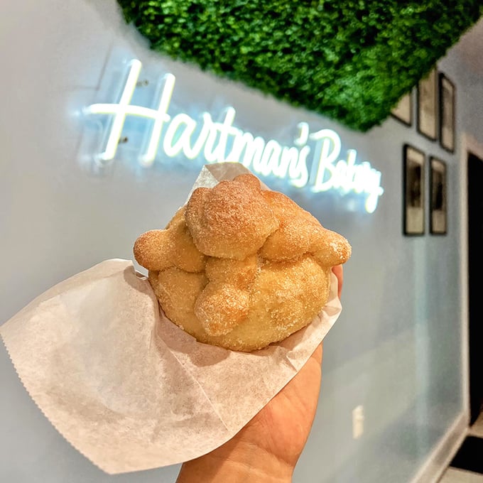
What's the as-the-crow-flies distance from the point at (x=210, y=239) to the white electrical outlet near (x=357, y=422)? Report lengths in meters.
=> roughly 1.502m
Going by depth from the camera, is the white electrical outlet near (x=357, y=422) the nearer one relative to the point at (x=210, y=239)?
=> No.
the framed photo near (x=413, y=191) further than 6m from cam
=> No.
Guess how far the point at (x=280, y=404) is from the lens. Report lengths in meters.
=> I'd say 1.089m.
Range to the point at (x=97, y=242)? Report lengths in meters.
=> Roughly 1.316m from the viewpoint.
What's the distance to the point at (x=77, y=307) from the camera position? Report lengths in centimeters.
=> About 99.2cm from the camera.
